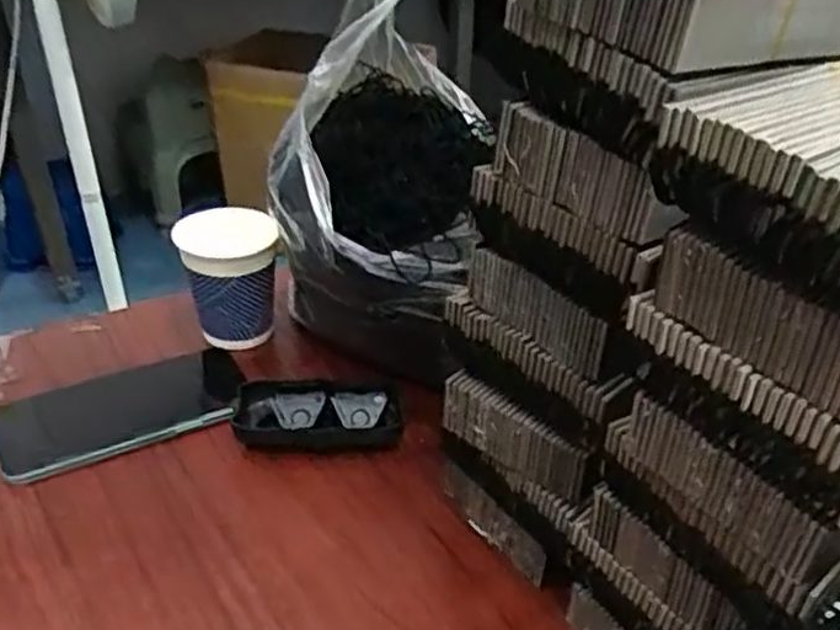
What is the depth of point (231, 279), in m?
0.569
